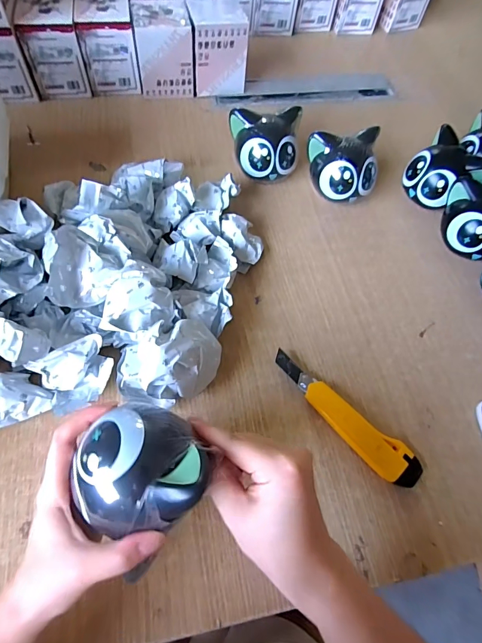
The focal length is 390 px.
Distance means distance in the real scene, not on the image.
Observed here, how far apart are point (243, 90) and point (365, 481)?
658 millimetres

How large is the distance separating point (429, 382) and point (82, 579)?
0.394m

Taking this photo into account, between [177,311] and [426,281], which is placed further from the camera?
[426,281]

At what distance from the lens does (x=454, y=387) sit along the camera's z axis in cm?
45.5

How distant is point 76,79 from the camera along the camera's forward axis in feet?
2.097

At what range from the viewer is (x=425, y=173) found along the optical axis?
0.548 metres

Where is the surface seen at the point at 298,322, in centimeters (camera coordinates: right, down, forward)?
(7.2, 0.2, 48.2)

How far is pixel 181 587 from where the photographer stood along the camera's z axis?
347 mm

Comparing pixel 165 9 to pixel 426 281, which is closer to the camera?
pixel 426 281

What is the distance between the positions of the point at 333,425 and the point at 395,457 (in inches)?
2.64

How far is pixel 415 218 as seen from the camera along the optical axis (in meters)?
0.582

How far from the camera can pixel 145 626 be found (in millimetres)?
330

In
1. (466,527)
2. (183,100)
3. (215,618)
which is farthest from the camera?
(183,100)

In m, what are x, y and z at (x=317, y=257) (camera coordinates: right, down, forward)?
(0.106, -0.089, 0.535)

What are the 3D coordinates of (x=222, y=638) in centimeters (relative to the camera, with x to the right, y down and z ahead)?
(-1.8, 30.0, 36.6)

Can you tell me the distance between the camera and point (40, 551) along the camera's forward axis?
0.852ft

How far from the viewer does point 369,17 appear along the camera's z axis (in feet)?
2.681

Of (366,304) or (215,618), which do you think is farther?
(366,304)

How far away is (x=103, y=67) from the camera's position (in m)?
0.631

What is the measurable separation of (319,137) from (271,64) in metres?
0.388

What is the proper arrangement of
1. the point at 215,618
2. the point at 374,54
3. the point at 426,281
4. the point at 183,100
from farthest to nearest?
the point at 374,54
the point at 183,100
the point at 426,281
the point at 215,618

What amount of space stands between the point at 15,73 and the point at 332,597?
30.97 inches

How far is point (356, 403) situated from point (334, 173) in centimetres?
31.3
